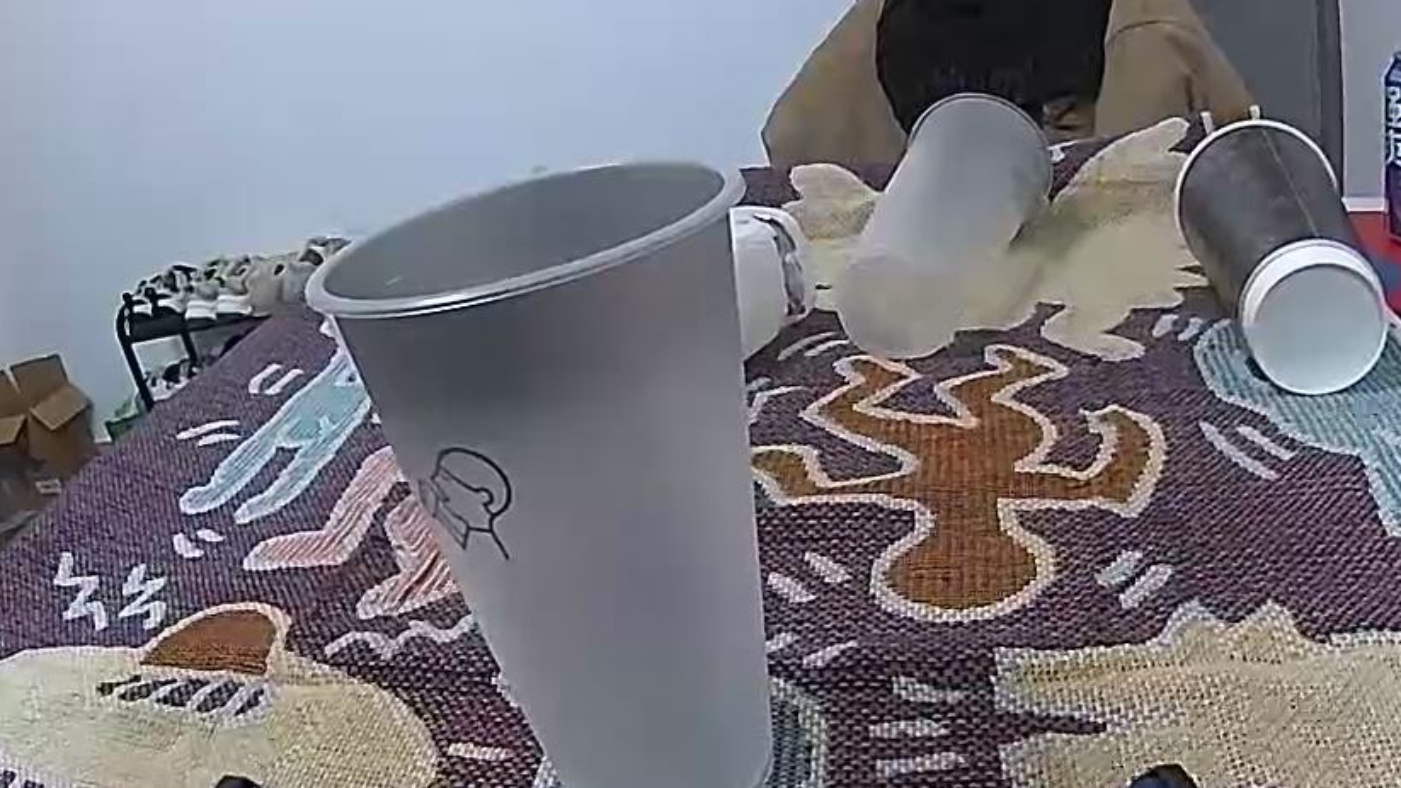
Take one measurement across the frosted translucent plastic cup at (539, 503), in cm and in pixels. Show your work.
True size ≈ 14.0 cm
Opposite edges: (520, 182), (555, 772)
Size in the image = √((555 − 520)² + (772 − 182)²) = 591 px
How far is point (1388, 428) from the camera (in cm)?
33.9
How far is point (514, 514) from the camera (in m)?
0.193
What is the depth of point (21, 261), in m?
2.303
